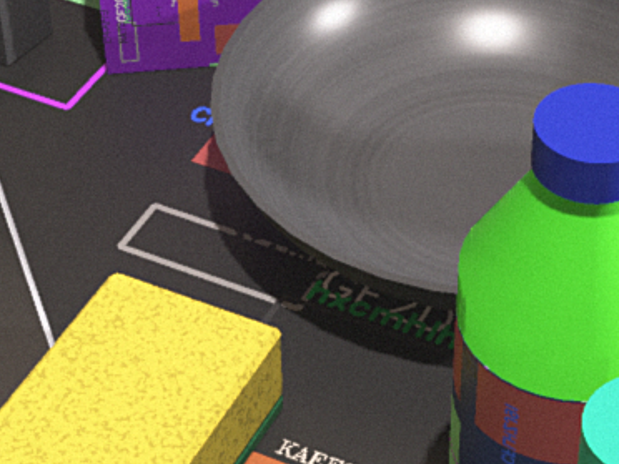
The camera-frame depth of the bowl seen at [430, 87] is 741 mm.
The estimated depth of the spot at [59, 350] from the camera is 607 mm.
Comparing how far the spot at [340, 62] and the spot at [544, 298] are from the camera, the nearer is the spot at [544, 298].
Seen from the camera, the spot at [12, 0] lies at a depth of 748 mm.
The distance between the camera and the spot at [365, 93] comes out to 734 mm.
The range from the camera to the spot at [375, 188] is 704 mm.
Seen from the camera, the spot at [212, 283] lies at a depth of 677 mm.
